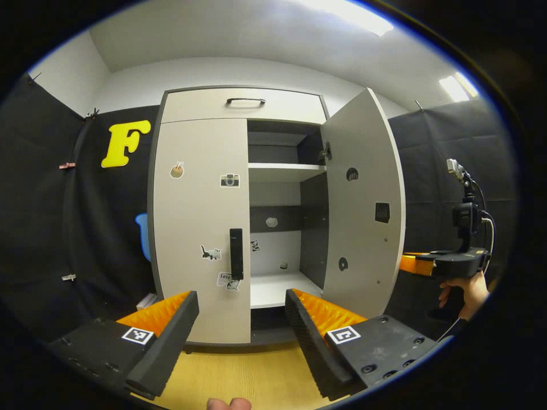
Question: Depth-wise, how much farther is the spot at pixel column 250, row 185 than the spot at pixel column 164, row 323? Measure in cm. No need to be exact.
Answer: 68 cm

Question: How far back from the lens is the spot at pixel column 315, row 126? Measure in cm. No need to be exact.
Answer: 54 cm

Question: Estimate depth: the spot at pixel column 317, row 165. Measure in cm. No need to be exact.
Answer: 55 cm

Question: The spot at pixel column 209, row 249 — depth? Measure in cm. No need to be exact.
Answer: 43 cm

Question: From the camera, how far is the spot at pixel column 166, row 315? Measure in cm. No need to be exact.
Answer: 9 cm

Question: What distance separates the spot at pixel column 166, row 289 from the camera? Measure in cm. No need to be exact.
Answer: 40 cm

Question: what is distance between the spot at pixel column 164, row 323 and the spot at pixel column 250, row 185
Measure in cm. No need to be exact.
Answer: 71 cm

Question: How much is the distance from the spot at pixel column 166, row 315 to the spot at pixel column 317, row 165? Measure in cm. No need to be exact.
Answer: 55 cm

